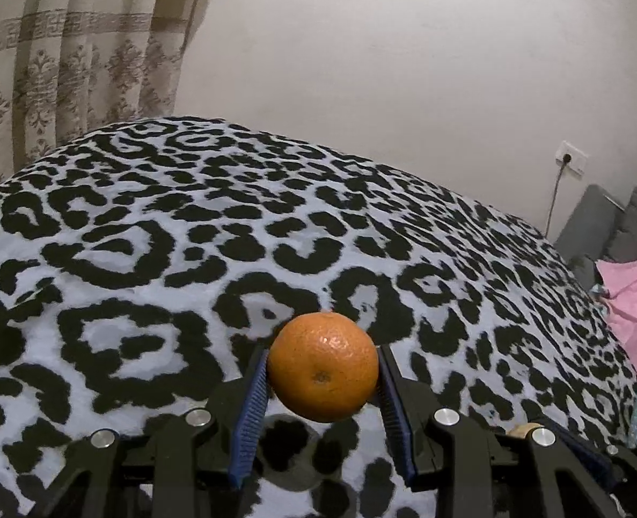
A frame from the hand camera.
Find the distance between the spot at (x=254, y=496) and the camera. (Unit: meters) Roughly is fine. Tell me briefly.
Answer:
Along the camera's viewing axis, the spot at (x=254, y=496) is 0.12 m out.
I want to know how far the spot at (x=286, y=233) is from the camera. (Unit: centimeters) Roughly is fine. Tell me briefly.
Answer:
The spot at (x=286, y=233) lies at roughly 27 cm from the camera.
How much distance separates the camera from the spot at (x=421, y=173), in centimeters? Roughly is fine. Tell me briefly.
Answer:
The depth of the spot at (x=421, y=173) is 114 cm.
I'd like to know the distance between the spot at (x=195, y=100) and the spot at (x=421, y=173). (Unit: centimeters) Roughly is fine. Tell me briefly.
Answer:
As the crow flies, the spot at (x=195, y=100) to the spot at (x=421, y=173) is 87 cm.
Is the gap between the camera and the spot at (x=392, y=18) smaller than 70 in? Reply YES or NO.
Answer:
YES
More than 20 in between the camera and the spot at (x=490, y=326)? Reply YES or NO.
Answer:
NO
